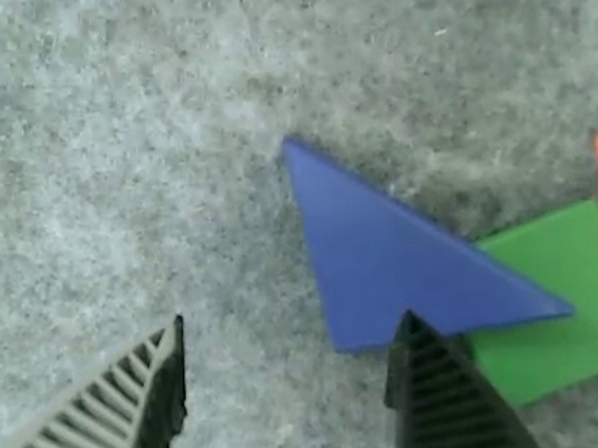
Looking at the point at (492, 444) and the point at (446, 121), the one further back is the point at (446, 121).
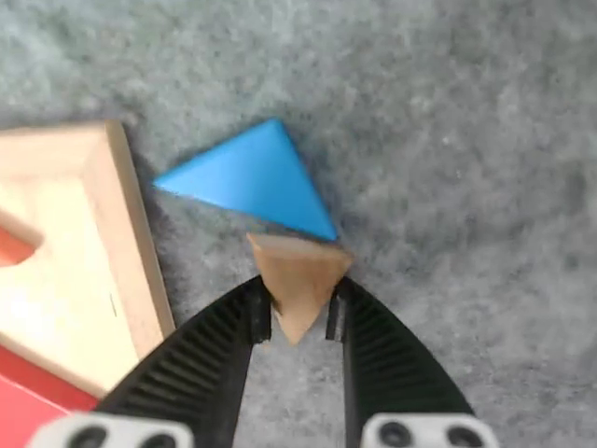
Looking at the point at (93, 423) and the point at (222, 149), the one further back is the point at (222, 149).
